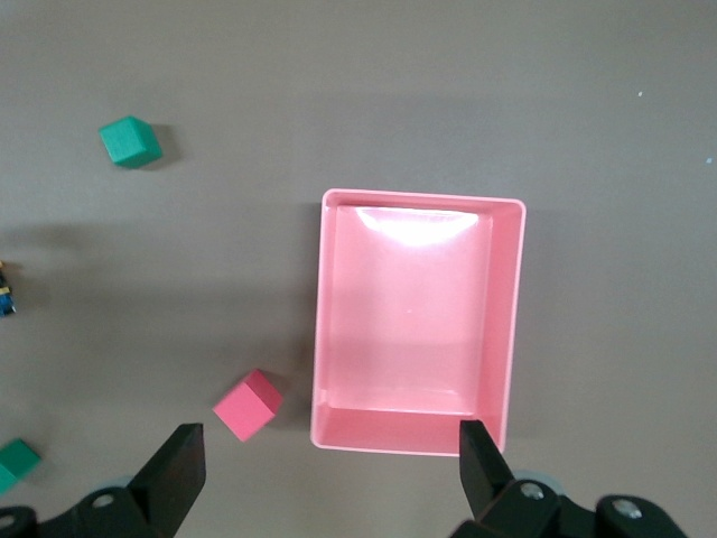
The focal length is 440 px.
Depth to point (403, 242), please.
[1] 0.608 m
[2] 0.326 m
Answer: 1
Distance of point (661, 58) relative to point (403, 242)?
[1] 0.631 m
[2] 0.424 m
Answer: 2
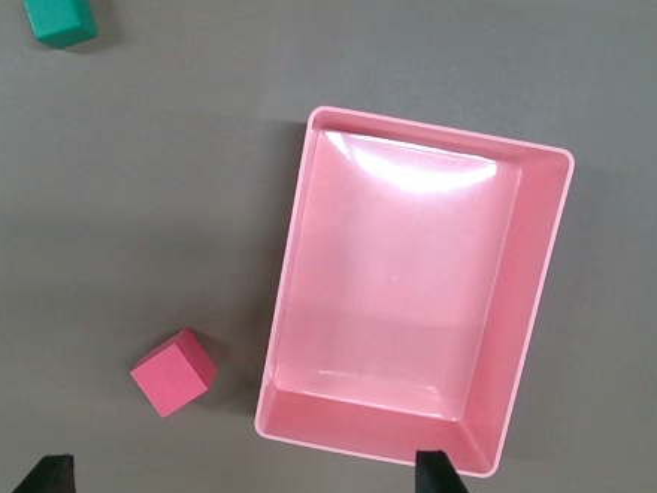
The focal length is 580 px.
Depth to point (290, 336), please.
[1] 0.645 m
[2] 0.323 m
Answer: 1
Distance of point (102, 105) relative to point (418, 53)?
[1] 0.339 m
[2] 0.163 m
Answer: 1
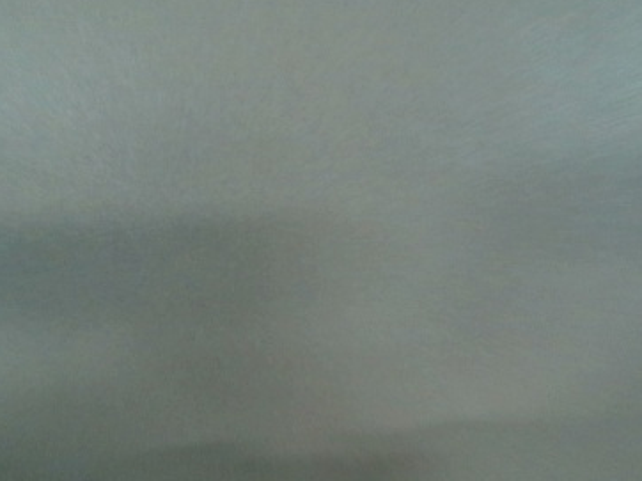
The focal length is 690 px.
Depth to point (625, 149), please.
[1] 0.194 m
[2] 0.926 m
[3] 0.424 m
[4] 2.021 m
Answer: 1
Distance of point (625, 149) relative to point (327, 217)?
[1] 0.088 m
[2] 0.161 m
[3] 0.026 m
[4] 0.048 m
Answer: 1
